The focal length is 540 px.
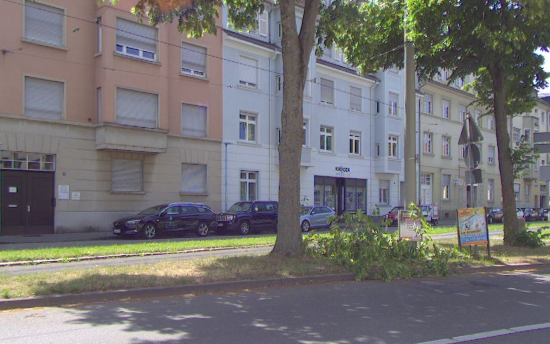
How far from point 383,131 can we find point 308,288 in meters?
34.9

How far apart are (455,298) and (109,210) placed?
65.0 feet

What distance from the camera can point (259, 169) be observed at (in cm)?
3301

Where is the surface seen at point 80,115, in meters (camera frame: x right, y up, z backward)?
(-8.94, 2.49, -24.13)

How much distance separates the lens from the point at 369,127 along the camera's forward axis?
1681 inches

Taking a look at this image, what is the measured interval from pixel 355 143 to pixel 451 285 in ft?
107

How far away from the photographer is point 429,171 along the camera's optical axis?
5048cm

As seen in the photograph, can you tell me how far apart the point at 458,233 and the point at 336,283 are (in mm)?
5109

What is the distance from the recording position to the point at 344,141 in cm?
4010

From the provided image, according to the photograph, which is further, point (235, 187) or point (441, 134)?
point (441, 134)

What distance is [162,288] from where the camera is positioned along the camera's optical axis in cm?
814

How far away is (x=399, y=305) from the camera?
7709 millimetres

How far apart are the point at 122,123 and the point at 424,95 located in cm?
3284

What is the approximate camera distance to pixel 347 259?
1124cm

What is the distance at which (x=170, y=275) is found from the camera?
894 cm

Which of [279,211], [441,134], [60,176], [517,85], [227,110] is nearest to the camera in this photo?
[279,211]

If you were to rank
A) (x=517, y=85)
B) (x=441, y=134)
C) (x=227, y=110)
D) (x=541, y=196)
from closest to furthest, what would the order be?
1. (x=517, y=85)
2. (x=227, y=110)
3. (x=441, y=134)
4. (x=541, y=196)

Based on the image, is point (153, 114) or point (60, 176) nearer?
point (60, 176)

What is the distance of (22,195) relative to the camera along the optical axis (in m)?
22.2

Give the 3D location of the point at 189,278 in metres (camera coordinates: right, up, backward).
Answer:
(-1.40, -1.69, -8.65)

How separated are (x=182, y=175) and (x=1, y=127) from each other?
32.2 ft

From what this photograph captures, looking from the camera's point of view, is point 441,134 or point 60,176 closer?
point 60,176

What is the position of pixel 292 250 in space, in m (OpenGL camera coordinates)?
(0.36, -1.64, -11.64)
